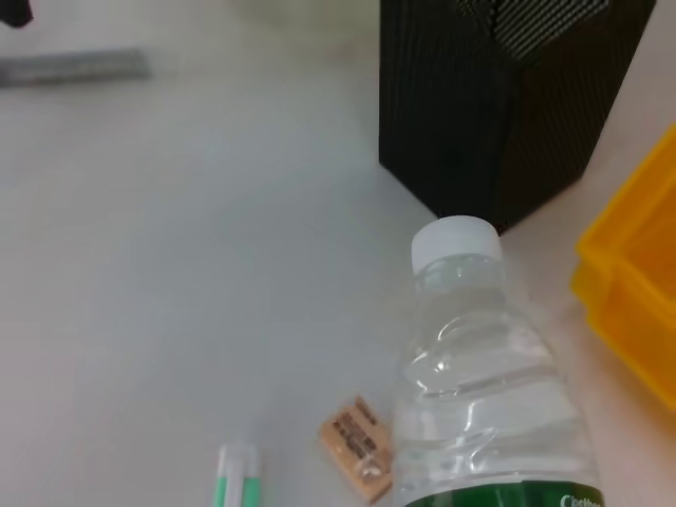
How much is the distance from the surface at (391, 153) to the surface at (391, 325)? 8.5 cm
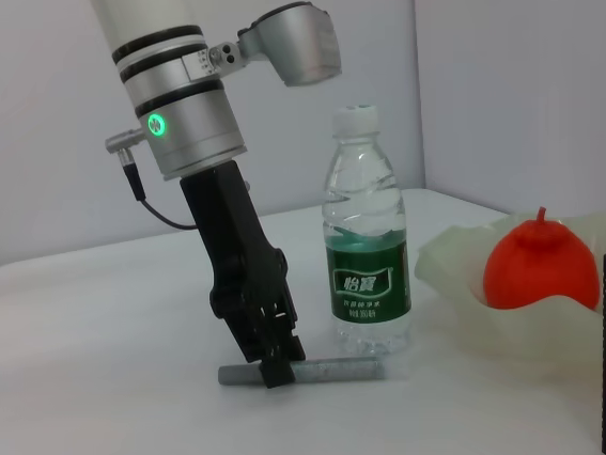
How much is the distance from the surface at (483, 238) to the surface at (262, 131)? 42.5 cm
